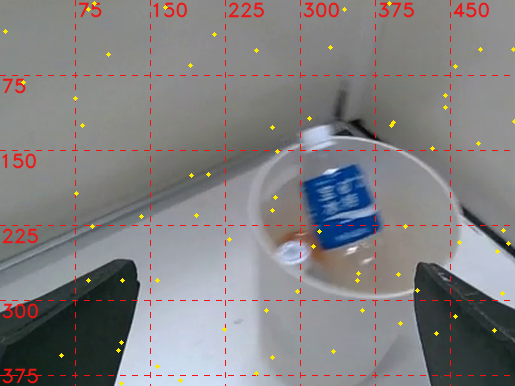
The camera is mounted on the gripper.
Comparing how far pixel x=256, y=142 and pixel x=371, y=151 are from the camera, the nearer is pixel x=371, y=151.
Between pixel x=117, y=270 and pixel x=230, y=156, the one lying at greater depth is pixel x=230, y=156.
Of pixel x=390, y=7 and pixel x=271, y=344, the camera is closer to pixel x=271, y=344.
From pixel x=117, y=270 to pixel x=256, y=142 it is 74.8 cm.
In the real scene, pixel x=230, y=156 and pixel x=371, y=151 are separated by 36.8 cm, point to point.
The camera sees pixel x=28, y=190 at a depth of 65.4 cm.
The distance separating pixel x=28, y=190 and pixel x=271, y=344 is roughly 36.4 cm.
